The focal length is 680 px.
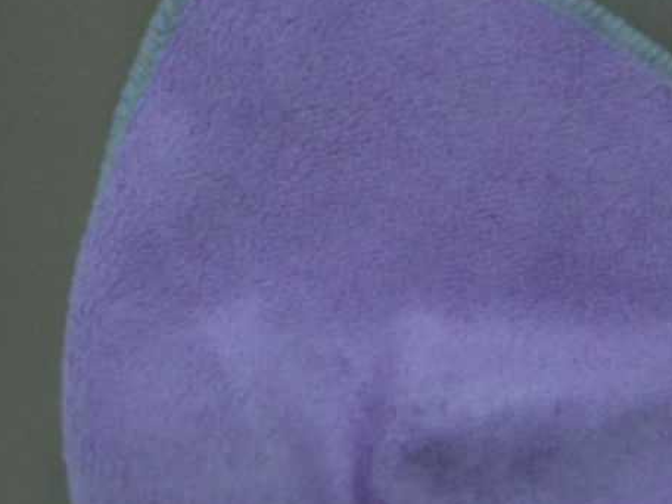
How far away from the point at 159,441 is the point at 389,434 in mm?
53

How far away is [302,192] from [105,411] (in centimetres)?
6.8

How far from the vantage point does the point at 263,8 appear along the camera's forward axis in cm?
15.8

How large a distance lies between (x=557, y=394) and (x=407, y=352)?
1.43 inches

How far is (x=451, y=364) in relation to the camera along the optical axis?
161 millimetres

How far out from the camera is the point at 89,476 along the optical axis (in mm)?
156

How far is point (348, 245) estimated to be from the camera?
0.162 meters

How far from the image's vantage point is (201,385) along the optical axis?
0.512ft

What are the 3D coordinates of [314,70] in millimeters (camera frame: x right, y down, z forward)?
(-5, -42, 159)

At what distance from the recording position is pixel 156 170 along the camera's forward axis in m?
0.161

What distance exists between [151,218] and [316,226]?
3.9 centimetres

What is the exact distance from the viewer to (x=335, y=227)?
162mm

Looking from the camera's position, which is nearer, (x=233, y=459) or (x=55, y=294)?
(x=233, y=459)

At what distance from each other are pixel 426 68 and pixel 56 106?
90 mm

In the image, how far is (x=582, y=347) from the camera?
161 mm

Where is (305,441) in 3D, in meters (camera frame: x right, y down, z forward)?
(-0.007, 0.044, 0.158)

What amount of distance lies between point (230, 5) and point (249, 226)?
0.051 m

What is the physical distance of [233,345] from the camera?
0.159 m

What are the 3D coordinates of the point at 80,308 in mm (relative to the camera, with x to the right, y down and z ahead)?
(-59, 13, 159)
